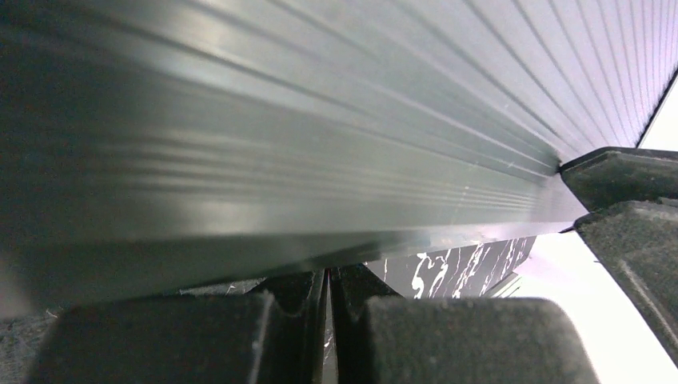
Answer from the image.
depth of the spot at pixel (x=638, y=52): 10.8cm
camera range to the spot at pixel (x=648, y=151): 8.6cm
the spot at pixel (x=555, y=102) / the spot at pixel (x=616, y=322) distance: 63.5cm
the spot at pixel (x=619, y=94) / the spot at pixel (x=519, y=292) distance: 61.3cm
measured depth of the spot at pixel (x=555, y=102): 7.6cm
